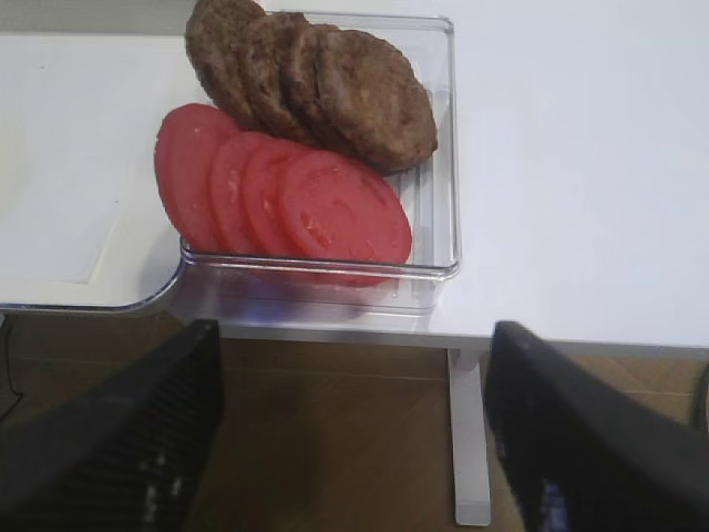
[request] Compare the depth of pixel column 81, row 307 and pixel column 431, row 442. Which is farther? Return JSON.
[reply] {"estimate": "pixel column 431, row 442"}
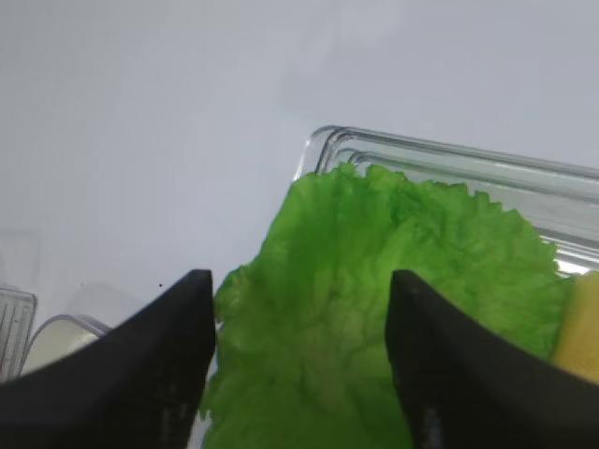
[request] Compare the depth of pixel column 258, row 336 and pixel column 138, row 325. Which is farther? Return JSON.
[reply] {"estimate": "pixel column 258, row 336"}
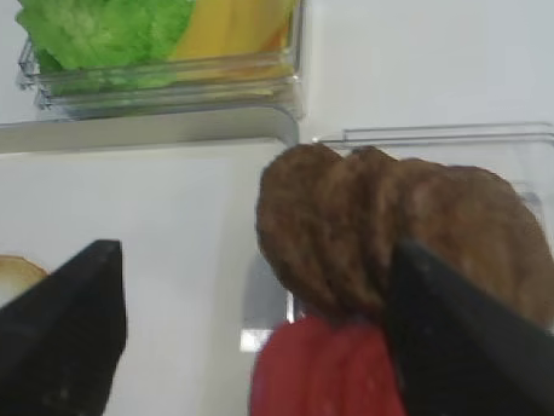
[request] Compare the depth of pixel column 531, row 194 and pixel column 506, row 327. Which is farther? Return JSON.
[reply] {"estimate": "pixel column 531, row 194"}
